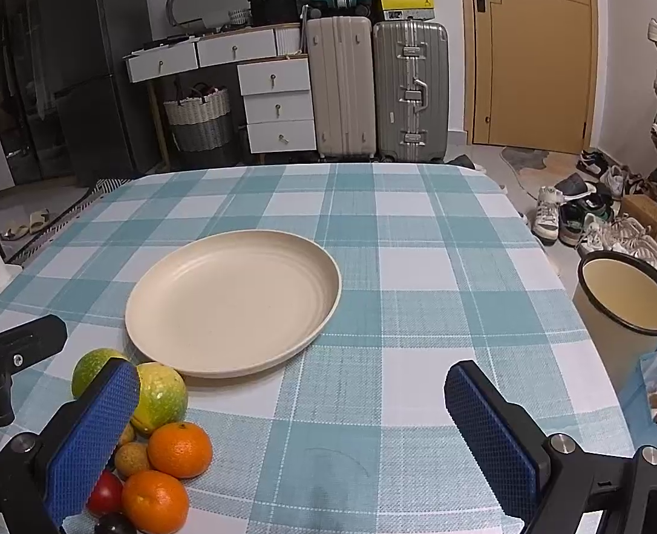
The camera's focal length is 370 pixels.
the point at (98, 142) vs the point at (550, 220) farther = The point at (98, 142).
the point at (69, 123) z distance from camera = 170 cm.
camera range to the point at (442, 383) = 27 cm.
